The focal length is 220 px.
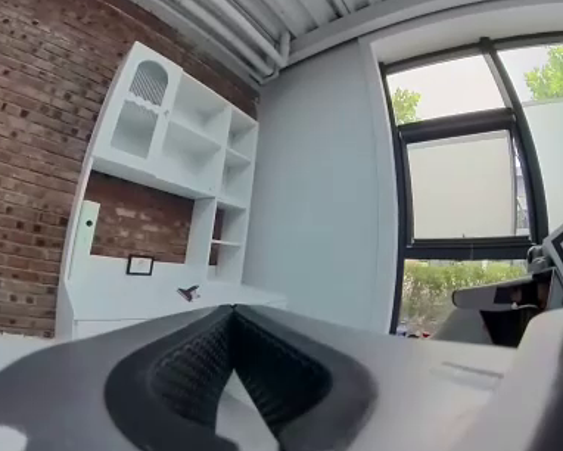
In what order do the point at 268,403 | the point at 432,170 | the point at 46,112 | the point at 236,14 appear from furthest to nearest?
1. the point at 432,170
2. the point at 236,14
3. the point at 46,112
4. the point at 268,403

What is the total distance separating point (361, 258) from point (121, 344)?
4.754 ft

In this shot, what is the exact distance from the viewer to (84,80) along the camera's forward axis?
76.4 centimetres

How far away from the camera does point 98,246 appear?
3.070 ft

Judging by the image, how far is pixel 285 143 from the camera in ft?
6.052

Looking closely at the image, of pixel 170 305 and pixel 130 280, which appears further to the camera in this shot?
pixel 130 280

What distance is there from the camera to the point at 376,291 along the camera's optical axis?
130.4 centimetres

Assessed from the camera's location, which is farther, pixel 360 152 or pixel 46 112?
pixel 360 152

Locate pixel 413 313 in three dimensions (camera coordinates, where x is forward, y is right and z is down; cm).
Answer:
(145.8, 91.9, 61.0)

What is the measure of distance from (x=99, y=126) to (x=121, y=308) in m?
0.764

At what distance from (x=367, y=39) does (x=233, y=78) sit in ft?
4.157

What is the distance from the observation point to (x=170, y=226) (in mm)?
1320

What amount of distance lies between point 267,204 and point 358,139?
0.867 meters

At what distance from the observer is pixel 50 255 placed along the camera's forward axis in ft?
2.398

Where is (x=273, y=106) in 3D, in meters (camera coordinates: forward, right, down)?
(1.998, -0.048, -1.158)

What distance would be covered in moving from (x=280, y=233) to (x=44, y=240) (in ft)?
4.962

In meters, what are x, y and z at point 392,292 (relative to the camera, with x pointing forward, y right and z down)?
(1.310, 0.673, 0.406)

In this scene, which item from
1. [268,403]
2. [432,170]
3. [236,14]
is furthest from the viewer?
[432,170]

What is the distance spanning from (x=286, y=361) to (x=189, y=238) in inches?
54.94

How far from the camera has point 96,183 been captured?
0.909 metres

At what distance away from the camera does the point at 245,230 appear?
4.832 feet

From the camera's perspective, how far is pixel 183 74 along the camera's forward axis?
0.999 metres

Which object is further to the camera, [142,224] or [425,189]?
[425,189]
